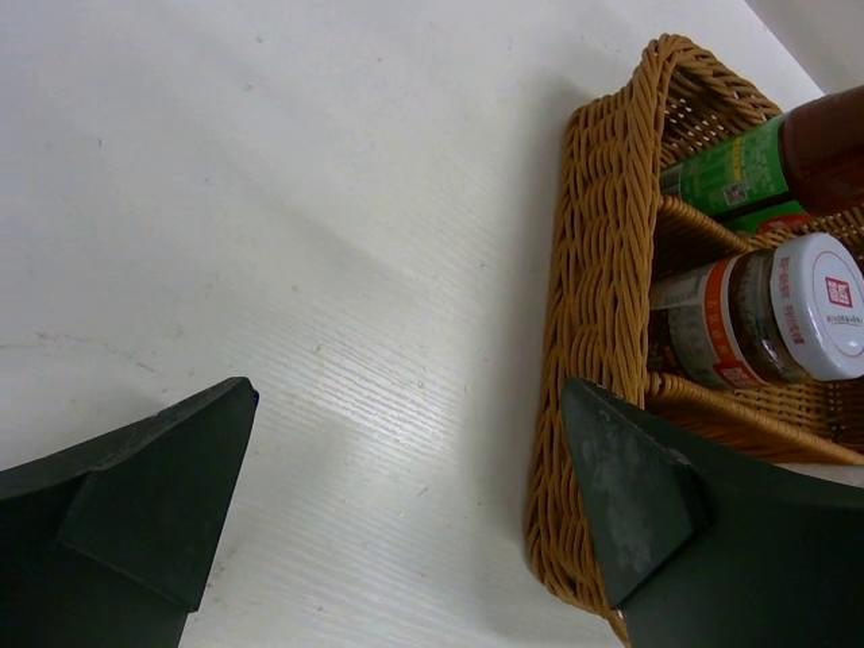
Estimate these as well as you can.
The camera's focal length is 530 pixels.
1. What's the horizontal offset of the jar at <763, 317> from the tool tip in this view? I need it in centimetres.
right by 14.4 centimetres
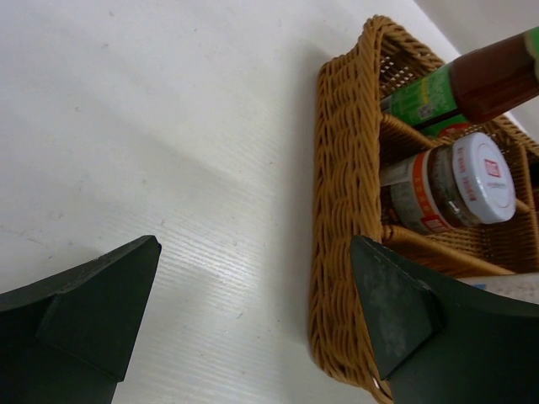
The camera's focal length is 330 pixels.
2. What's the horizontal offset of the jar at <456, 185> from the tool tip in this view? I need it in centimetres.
right by 12.7 centimetres
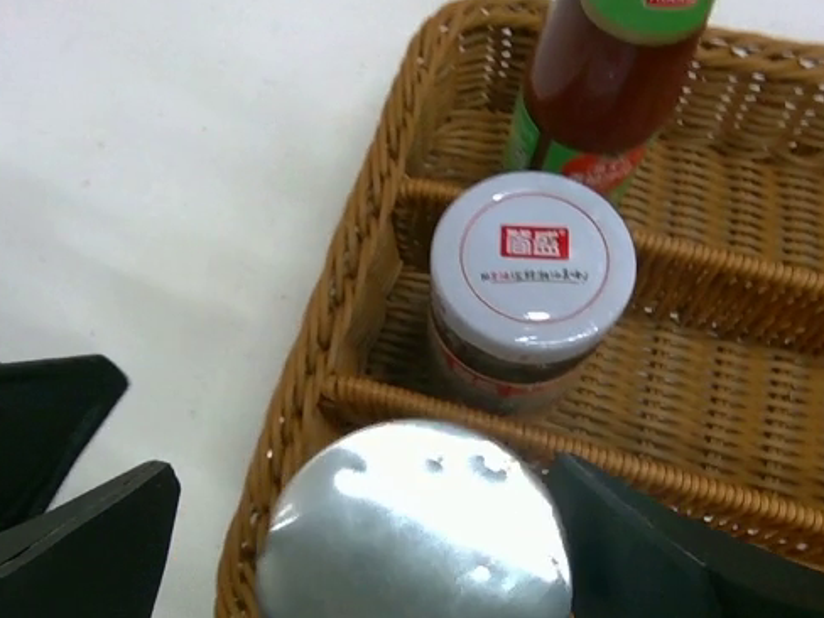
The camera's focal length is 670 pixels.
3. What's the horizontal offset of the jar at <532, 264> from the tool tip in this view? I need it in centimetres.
right by 5.0 centimetres
